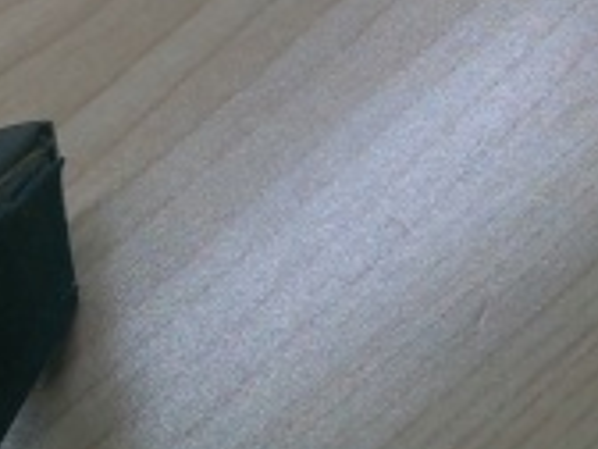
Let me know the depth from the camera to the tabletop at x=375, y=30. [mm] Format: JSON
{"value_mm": 118}
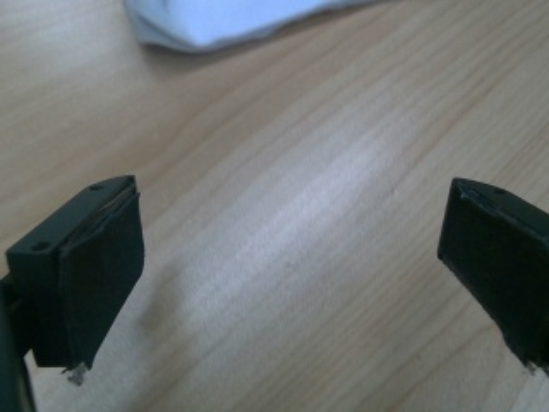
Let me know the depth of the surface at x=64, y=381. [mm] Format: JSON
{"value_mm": 105}
